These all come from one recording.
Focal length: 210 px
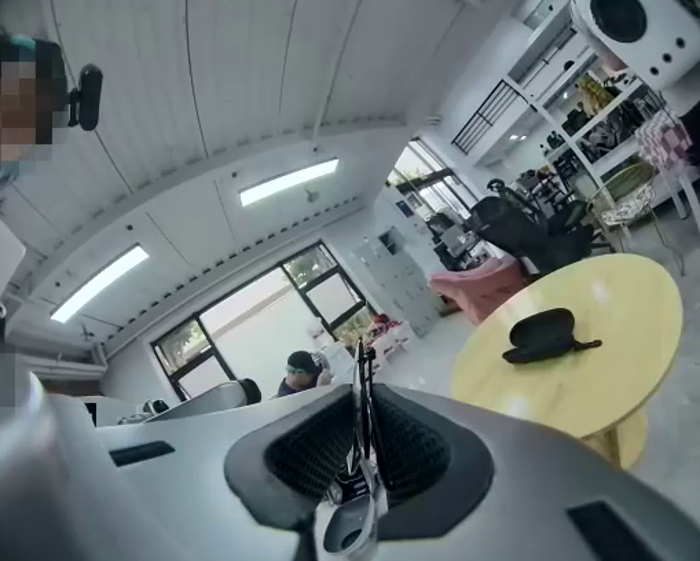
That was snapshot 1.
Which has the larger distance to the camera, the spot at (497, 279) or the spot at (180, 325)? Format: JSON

{"estimate": "spot at (180, 325)"}

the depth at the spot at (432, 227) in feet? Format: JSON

{"estimate_ft": 14.8}

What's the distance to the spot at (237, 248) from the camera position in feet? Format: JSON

{"estimate_ft": 9.7}

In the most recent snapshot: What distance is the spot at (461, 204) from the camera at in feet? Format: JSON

{"estimate_ft": 18.7}

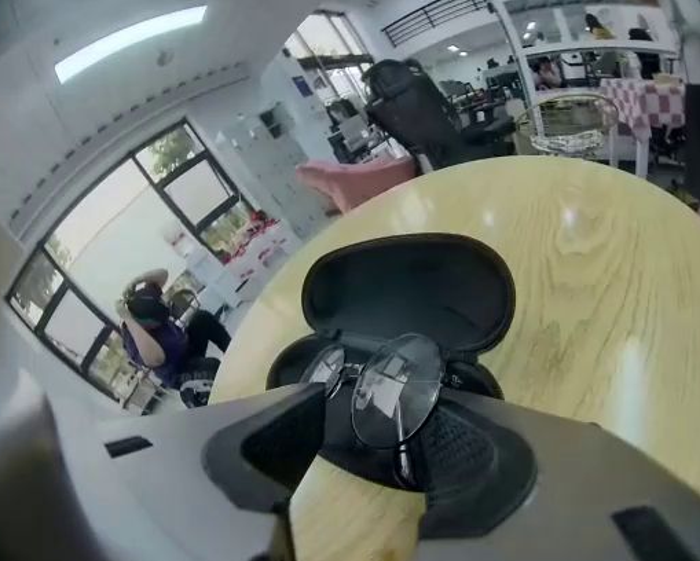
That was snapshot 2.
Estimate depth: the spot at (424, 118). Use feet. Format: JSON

{"estimate_ft": 2.5}

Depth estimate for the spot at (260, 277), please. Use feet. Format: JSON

{"estimate_ft": 8.7}

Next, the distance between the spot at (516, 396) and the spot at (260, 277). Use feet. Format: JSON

{"estimate_ft": 9.4}

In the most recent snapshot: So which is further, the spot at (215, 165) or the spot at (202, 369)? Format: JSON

{"estimate": "spot at (215, 165)"}

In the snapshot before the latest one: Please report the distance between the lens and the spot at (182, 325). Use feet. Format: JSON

{"estimate_ft": 9.3}

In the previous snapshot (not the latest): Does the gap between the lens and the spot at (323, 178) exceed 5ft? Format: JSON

{"estimate": true}

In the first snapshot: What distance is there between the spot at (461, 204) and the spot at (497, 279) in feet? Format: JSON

{"estimate_ft": 17.8}

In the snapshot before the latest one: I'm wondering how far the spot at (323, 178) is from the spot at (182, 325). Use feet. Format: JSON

{"estimate_ft": 10.5}

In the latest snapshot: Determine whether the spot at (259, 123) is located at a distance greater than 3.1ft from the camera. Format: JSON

{"estimate": true}

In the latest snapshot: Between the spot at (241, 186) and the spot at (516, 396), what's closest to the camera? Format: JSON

{"estimate": "spot at (516, 396)"}

